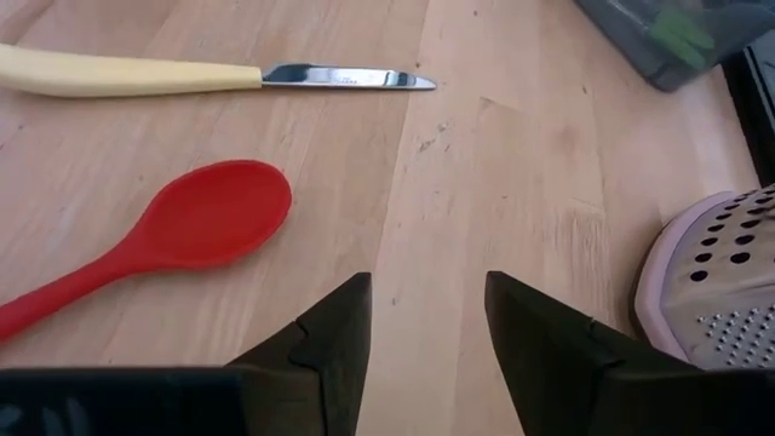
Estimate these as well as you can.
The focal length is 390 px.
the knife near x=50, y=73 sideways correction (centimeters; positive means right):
-16
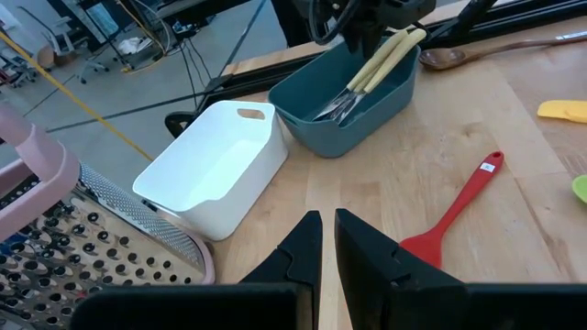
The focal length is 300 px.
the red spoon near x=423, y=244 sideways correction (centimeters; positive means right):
+11
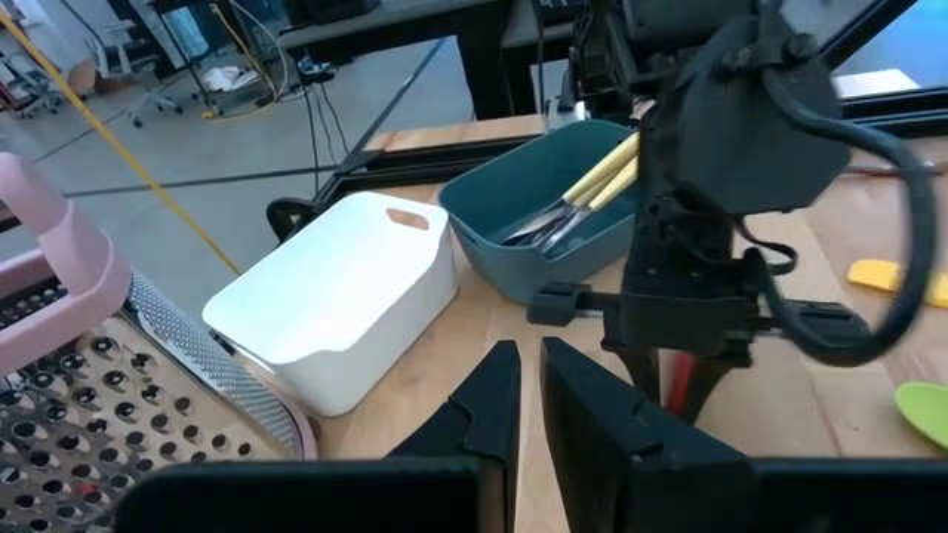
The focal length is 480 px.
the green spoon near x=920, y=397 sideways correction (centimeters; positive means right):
+26
